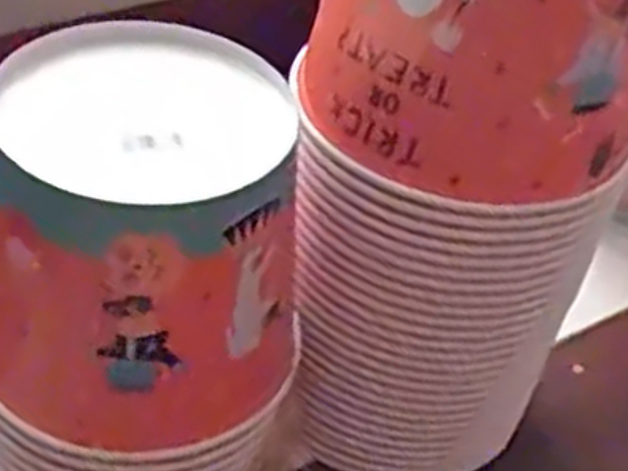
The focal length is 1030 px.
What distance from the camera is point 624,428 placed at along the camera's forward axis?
670 millimetres

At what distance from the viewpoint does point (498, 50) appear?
0.42m

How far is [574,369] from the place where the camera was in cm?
69.6

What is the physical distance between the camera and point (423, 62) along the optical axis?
1.440ft

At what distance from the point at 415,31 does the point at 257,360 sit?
160mm

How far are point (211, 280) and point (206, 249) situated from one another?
0.057 ft

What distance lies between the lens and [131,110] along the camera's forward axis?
0.43 meters

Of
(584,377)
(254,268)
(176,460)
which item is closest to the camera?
(254,268)

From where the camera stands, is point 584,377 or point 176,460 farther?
point 584,377

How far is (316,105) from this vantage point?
0.49 meters

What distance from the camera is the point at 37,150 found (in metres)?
0.40

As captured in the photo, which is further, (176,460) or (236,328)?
(176,460)

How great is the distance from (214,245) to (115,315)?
0.169 feet

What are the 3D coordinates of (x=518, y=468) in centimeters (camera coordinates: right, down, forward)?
(11.7, 13.5, 62.8)

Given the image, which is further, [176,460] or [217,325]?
[176,460]

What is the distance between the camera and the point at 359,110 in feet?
1.54

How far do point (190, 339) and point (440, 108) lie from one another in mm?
144

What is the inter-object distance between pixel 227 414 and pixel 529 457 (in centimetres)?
23.4

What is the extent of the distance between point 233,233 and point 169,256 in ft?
0.09

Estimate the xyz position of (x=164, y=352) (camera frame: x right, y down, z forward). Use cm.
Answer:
(-6.3, 5.0, 43.4)

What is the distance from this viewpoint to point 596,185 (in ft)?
1.62

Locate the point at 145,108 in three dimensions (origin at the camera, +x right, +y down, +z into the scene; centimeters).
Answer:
(-7.2, -5.4, 43.5)

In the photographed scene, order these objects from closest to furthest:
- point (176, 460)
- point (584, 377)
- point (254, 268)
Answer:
point (254, 268), point (176, 460), point (584, 377)
